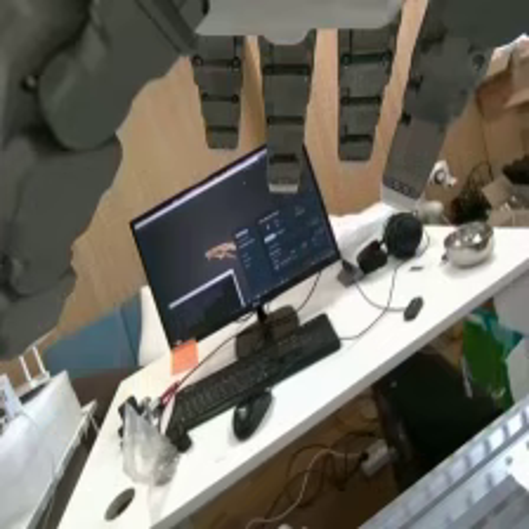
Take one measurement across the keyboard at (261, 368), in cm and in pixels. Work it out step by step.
True size ≈ 42.9 cm
Endpoints: (170, 419), (331, 330)
Size in pixels = √((331 − 170)² + (419 − 330)²) = 184 px
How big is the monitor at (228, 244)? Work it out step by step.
True size ≈ 52.2 cm
Endpoints: (152, 285), (319, 196)
Size in pixels = √((319 − 152)² + (285 − 196)²) = 189 px
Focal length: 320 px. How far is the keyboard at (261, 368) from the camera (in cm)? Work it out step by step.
Depth = focal length × true size / size in pixels = 320 × 42.9 / 184 = 74.6 cm
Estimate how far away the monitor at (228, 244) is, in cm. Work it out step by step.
Depth = focal length × true size / size in pixels = 320 × 52.2 / 189 = 88.4 cm
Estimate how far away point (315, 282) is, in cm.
114.7
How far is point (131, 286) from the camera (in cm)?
248.8
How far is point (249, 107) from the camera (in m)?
2.552
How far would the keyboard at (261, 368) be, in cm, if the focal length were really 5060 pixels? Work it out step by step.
Depth = focal length × true size / size in pixels = 5060 × 42.9 / 184 = 1179.8 cm
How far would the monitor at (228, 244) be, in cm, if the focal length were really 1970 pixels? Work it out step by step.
Depth = focal length × true size / size in pixels = 1970 × 52.2 / 189 = 544.1 cm
